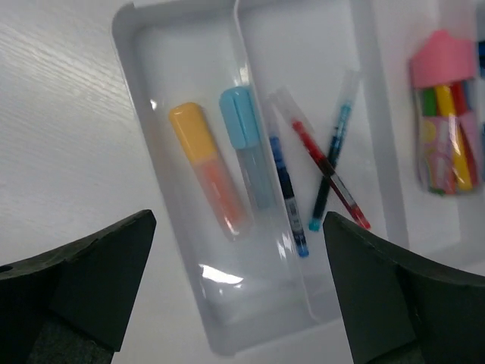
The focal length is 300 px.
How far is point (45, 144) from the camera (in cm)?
22.1
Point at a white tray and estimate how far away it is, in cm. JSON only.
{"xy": [250, 307], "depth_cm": 27.8}
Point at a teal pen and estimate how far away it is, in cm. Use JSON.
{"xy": [334, 151], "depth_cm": 25.5}
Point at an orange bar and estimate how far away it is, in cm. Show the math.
Location: (208, 167)
Edges: (181, 105), (236, 233)
Apparent size = √((236 - 181)² + (233 - 105)²) = 139 px
Physical size ≈ 11.6 cm
Distance = focal length × physical size / apparent size = 300 × 11.6 / 139 = 25.0 cm
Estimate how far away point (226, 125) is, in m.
0.231
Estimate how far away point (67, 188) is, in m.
0.230
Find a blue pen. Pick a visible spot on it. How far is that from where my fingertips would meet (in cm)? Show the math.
Where the fingertips would meet: pixel (237, 218), depth ≈ 14.9 cm
Blue pen: pixel (286, 190), depth ≈ 25.4 cm
Ahead = object depth - fingertip depth = 25.4 - 14.9 = 10.5 cm
Right of the fingertips ≈ 3.7 cm
Down from the fingertips ≈ -1.0 cm
Straight-line distance = √(ahead² + right² + down²) = √(10.5² + 3.7² + (-1.0)²) = 11.2 cm
